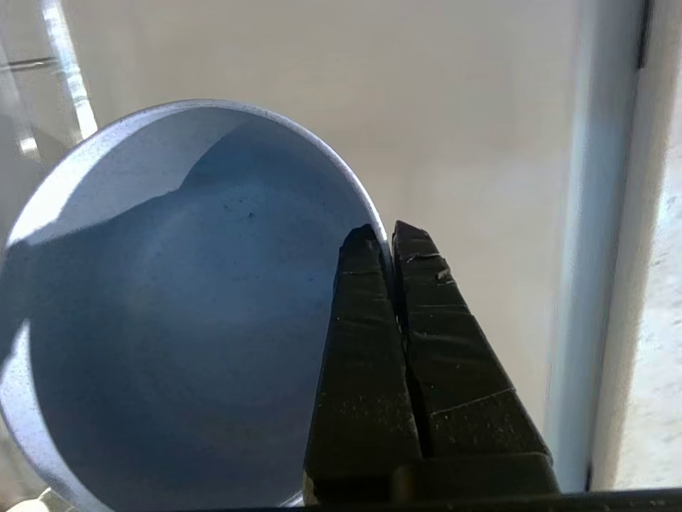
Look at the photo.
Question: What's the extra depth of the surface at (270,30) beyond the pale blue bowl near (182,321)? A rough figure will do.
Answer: 5 cm

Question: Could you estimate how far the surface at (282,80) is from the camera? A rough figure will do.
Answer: 24 cm

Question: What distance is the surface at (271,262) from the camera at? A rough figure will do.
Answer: 17 cm

